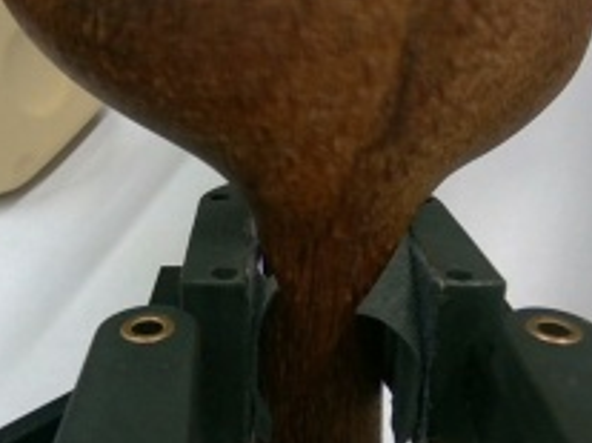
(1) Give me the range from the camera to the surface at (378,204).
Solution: About 89 millimeters.
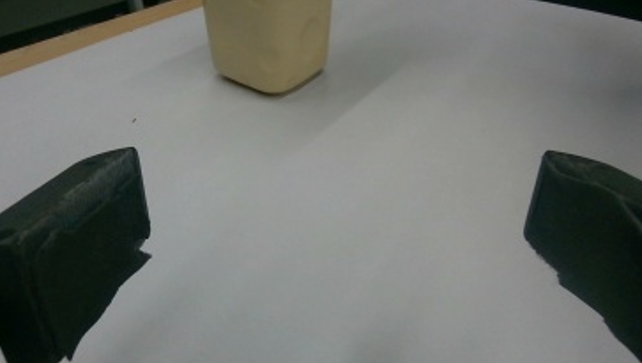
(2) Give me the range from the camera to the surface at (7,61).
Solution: About 376 millimeters.
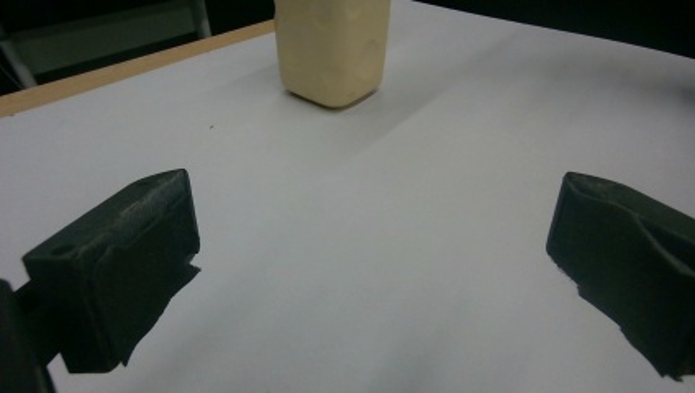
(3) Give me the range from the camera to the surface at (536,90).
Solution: About 374 millimeters.
